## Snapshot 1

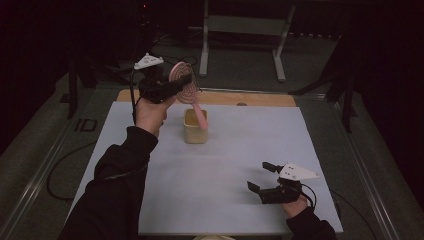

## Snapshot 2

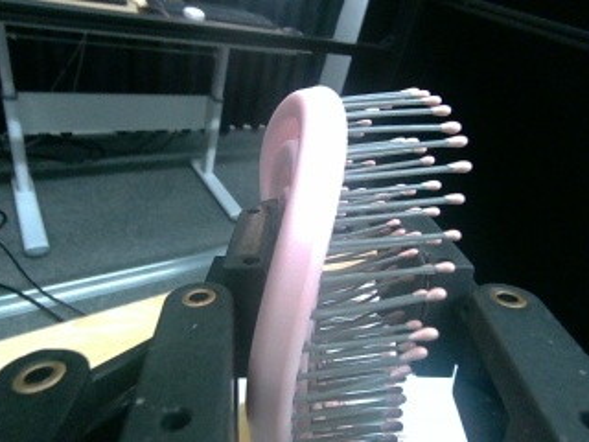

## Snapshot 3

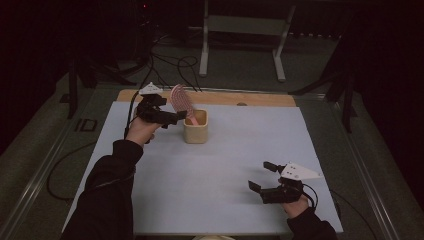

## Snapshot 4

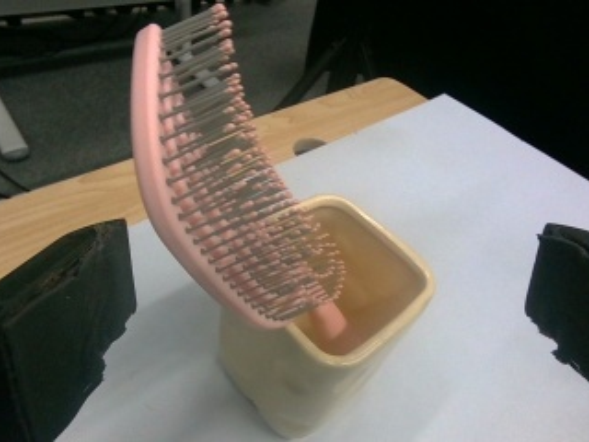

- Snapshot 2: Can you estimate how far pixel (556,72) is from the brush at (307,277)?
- approximately 116.3cm
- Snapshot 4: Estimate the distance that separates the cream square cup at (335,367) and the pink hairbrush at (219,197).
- approximately 8.5cm
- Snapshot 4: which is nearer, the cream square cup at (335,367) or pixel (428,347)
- the cream square cup at (335,367)
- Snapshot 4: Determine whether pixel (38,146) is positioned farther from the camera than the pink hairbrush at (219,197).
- yes
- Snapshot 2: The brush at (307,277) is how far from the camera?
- approximately 6.6cm
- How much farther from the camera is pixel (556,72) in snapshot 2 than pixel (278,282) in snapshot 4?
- 82.7cm
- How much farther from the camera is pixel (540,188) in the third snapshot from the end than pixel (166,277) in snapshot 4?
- 71.8cm
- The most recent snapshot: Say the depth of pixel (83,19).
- approximately 178.8cm
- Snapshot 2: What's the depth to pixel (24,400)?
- approximately 5.2cm
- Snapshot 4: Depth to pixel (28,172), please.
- approximately 114.9cm
